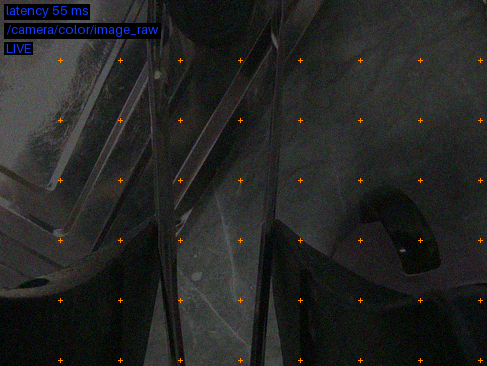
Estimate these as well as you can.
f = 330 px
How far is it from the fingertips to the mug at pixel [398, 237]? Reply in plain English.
Distance from the fingertips to the mug at pixel [398, 237]: 7.6 centimetres.
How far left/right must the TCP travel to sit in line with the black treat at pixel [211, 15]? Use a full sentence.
The horizontal offset in the image from the tool tip to the black treat at pixel [211, 15] is 0.4 centimetres to the left.
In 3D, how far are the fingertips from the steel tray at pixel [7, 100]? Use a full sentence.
The separation between the fingertips and the steel tray at pixel [7, 100] measures 15.8 centimetres.
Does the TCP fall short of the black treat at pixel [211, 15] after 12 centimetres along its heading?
No.
